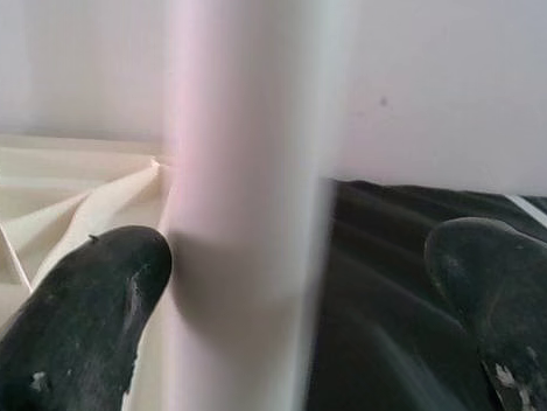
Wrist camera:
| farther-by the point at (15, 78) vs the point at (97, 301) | 47.9 centimeters. |
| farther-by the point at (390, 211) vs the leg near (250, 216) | 46.6 centimeters. |
